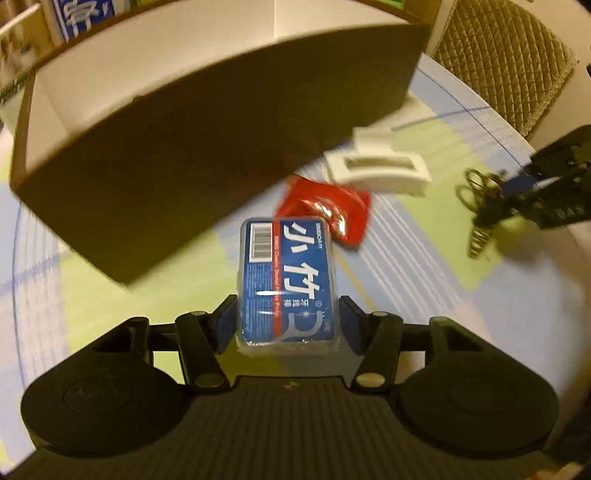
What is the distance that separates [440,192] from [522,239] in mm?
109

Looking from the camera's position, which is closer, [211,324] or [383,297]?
[211,324]

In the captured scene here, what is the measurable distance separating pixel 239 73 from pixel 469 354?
14.8cm

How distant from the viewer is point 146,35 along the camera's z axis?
0.23 m

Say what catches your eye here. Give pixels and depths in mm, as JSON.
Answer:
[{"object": "case", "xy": [287, 284], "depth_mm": 137}]

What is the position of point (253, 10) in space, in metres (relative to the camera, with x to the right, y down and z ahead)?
(-0.054, -0.327, 0.299)

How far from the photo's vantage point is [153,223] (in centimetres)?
15.1

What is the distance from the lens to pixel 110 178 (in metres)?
0.11

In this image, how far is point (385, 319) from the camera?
0.313 feet

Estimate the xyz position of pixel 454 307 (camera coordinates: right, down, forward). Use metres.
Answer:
(0.122, 0.053, 0.176)

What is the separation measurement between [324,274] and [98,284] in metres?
0.17

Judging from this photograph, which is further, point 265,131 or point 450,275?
point 450,275

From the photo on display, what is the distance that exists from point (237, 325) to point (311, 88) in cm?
14.9

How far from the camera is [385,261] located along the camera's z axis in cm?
19.4

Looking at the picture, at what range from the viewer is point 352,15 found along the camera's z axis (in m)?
0.24

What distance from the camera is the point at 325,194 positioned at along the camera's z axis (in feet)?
0.63

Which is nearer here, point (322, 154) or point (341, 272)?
point (341, 272)

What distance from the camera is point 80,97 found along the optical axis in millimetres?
226
